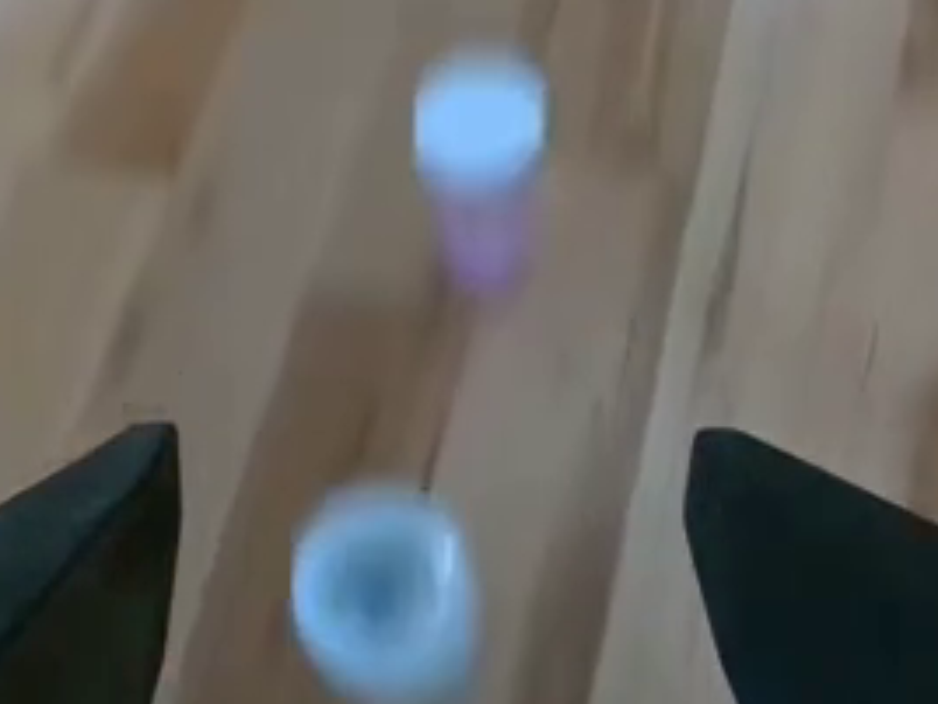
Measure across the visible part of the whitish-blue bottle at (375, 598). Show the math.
Actual size ≈ 3.1 cm
Opposite edges: (292, 598), (474, 598)
Apparent size = 474 - 292 = 182 px
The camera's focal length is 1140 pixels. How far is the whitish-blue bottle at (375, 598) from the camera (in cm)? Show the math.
Depth = focal length · actual size / apparent size = 1140 · 3.1 / 182 = 19.4 cm
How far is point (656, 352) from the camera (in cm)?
26.4
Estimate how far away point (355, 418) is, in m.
0.27
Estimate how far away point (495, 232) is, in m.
0.25
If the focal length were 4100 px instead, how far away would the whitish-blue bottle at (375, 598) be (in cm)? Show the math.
Depth = focal length · actual size / apparent size = 4100 · 3.1 / 182 = 69.8 cm
